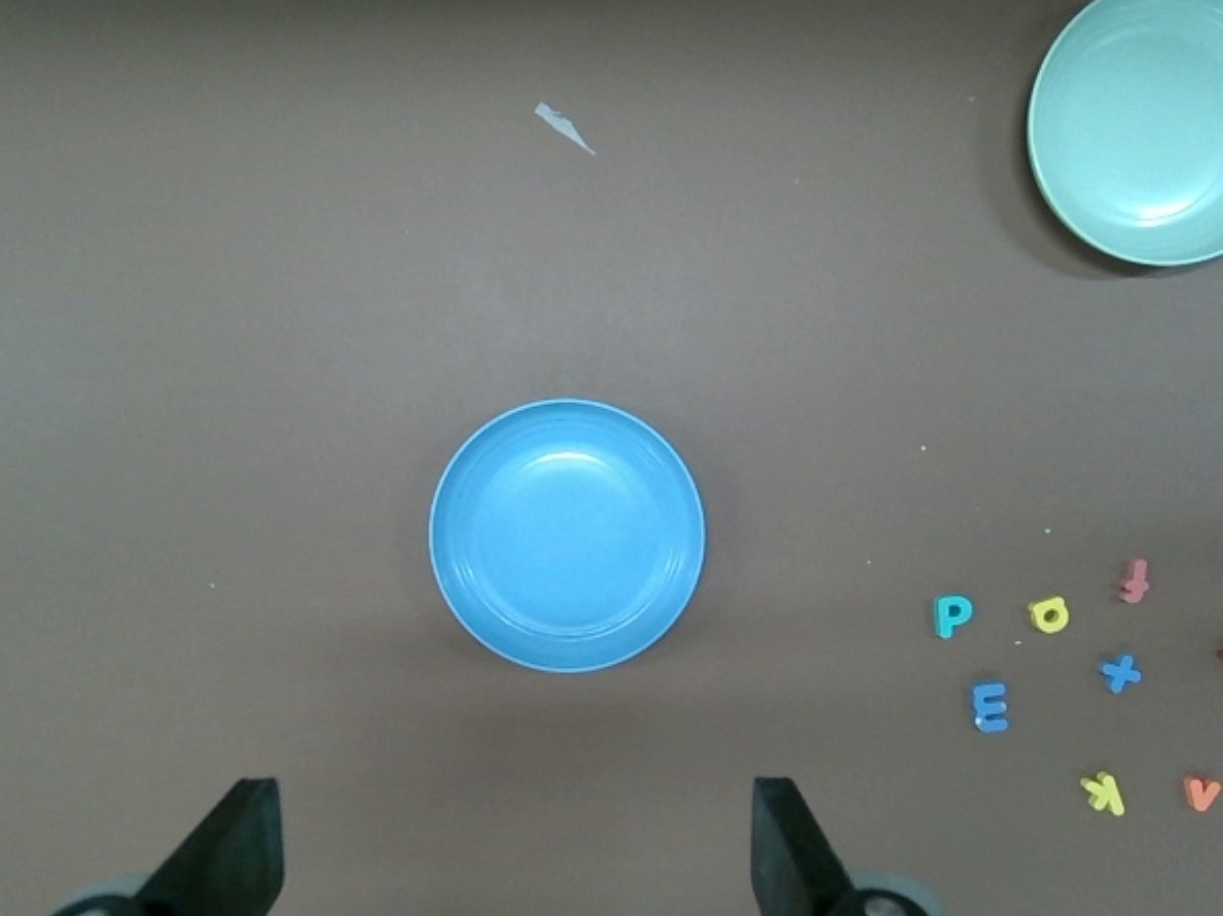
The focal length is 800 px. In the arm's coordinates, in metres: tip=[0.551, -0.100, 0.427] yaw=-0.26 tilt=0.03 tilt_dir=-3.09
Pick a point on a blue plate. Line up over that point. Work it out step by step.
Blue plate: at (566, 514)
Spot straight below the gripper: (571, 522)
Gap right in the image ≈ -0.003 m
Gap up in the image ≈ 0.007 m
Image right, in the arm's axes = (cos(yaw), sin(yaw)) = (cos(-0.26), sin(-0.26)) = (0.966, -0.257)
Image up, in the arm's axes = (-sin(yaw), cos(yaw)) = (0.257, 0.966)
Move = gap right × image right + gap up × image up = -0.003 × (0.966, -0.257) + 0.007 × (0.257, 0.966) = (-0.001, 0.008) m
Goal = tip + move = (0.551, -0.100) + (-0.001, 0.008) = (0.550, -0.092) m
Length of the move = √((-0.001)² + 0.008²) = 0.008 m
Lined up to begin with (within 0.02 m)? 0.008 < 0.02, so yes
